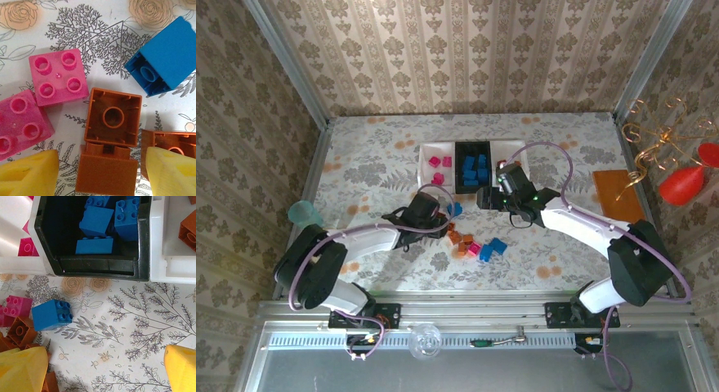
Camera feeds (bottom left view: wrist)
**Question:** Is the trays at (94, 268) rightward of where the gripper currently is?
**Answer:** No

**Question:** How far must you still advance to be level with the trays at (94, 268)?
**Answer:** About 111 millimeters

